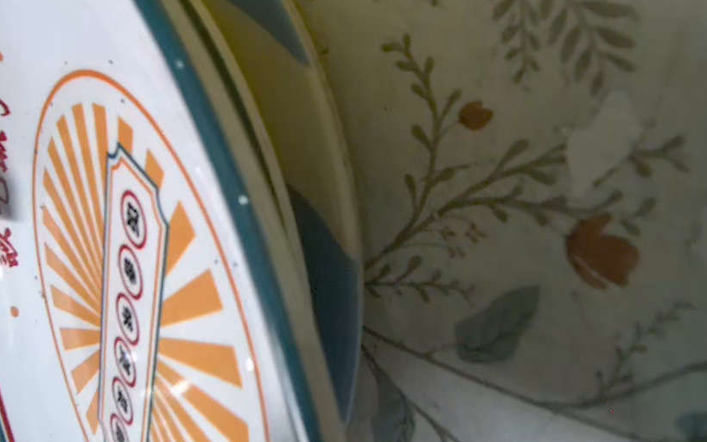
Query: Looking at this photo, what's the depth of the spot at (168, 231) in millimetres?
Result: 141
Query: Checking: how far is the spot at (226, 432) from the spot at (371, 282) in millimetres?
Result: 50
Query: By how much does the camera's distance to the spot at (40, 416) exceed its distance to the spot at (148, 251) in millimetres?
Result: 55
Query: depth of the spot at (226, 432)
Measure in millimetres.
Result: 144
Query: In this picture, how far from the camera is the spot at (371, 282) in millimetres?
Result: 140
Query: How far away does the spot at (181, 254) sit from the point where this was shot in millimetres?
Result: 140
Query: How far does the spot at (23, 31) sit from the spot at (181, 254) in millimetres?
Result: 73
